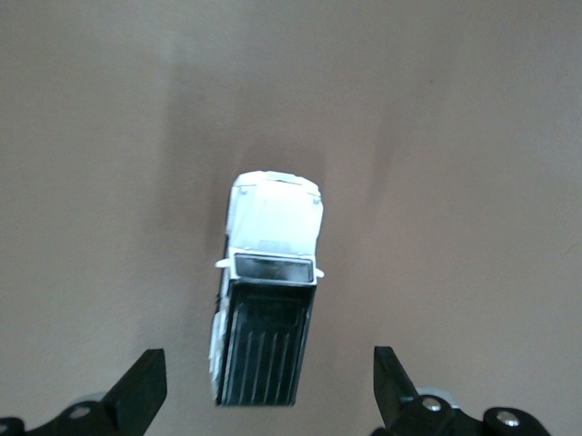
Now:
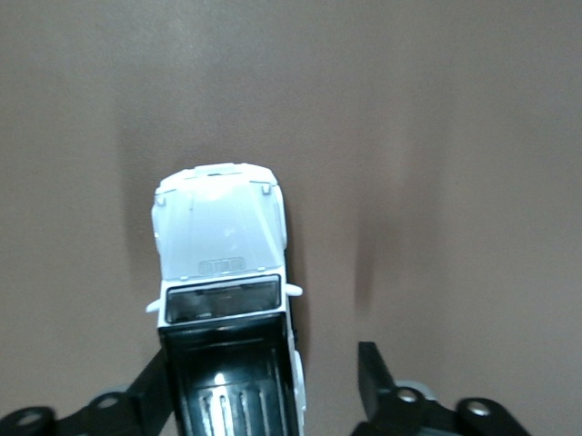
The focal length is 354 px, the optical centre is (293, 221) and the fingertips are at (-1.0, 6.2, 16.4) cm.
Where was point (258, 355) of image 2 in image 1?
[292, 310]
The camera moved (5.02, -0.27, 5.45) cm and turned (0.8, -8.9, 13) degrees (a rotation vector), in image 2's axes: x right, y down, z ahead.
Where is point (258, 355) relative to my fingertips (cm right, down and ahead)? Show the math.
In image 1: (292, 310)
Lens distortion: small
With the camera's turn undone = (292, 310) rotated by (-0.8, 8.9, -13) degrees = (368, 308)
Shift in x = 368 - 258 = 110 px
Pixels from centre = 368 - 293 = 75 px
Depth = (focal length * move right - pixels from centre * move ahead) / shift = (354 * 5.02 - 75 * 5.45) / 110 = (1777.08 - 408.75) / 110 = 1368.33 / 110 = 12.4 cm
Right of the camera = (x - centre x) * depth / focal length = (258 - 293) * 12.4 / 354 = -1.2 cm
Down from the camera = (y - centre y) * depth / focal length = (355 - 221) * 12.4 / 354 = 4.7 cm
From the fingertips = (right, down, depth) - fingertips = (-1.2, 4.7, 12.4) - (-1.0, 6.2, 16.4) = (-0.2, -1.5, -4.0) cm
Between the fingers? no
